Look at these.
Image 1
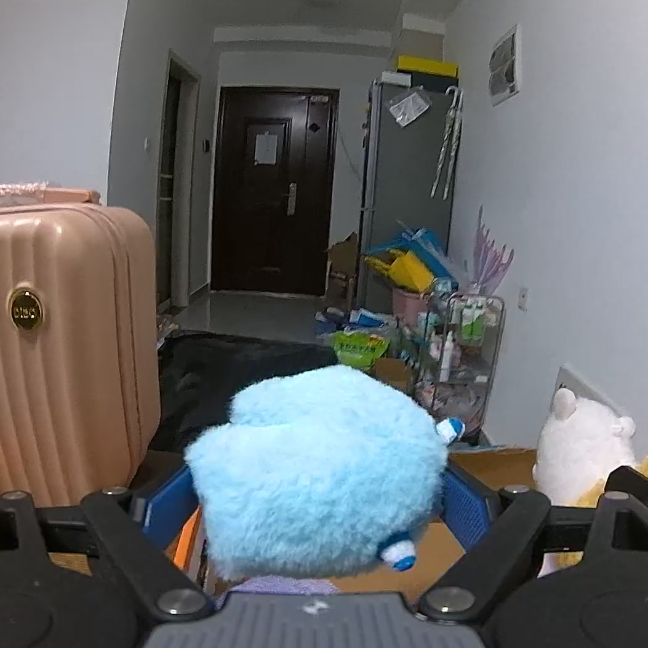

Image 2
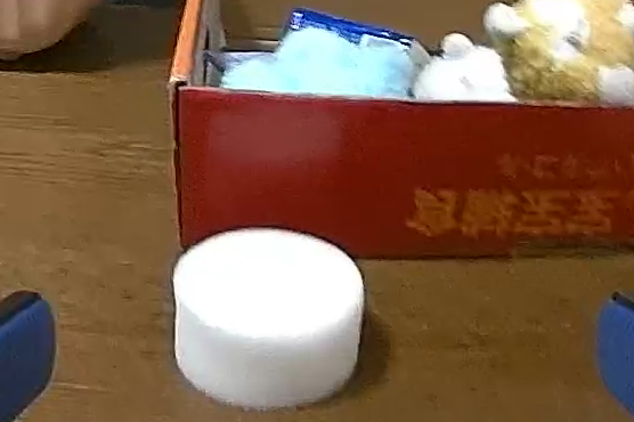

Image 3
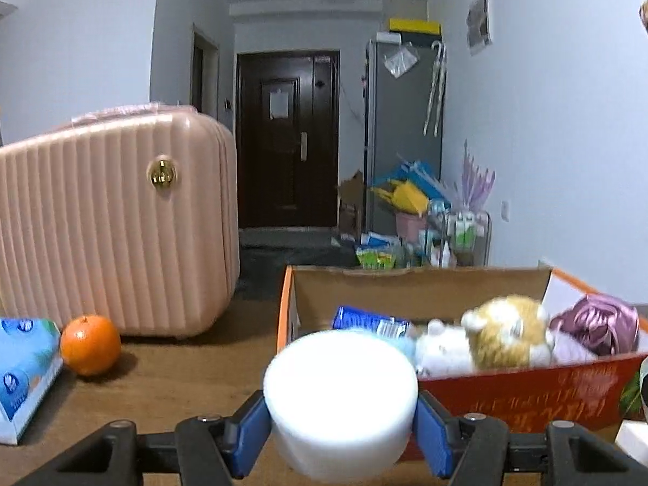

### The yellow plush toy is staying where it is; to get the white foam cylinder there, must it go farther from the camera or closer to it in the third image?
Farther

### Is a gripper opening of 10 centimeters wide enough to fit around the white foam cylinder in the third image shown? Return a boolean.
True

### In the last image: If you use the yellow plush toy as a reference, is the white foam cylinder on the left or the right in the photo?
Left

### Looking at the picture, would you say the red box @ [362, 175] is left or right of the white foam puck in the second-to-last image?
Right

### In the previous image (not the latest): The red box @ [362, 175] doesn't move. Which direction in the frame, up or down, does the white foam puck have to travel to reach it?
Up

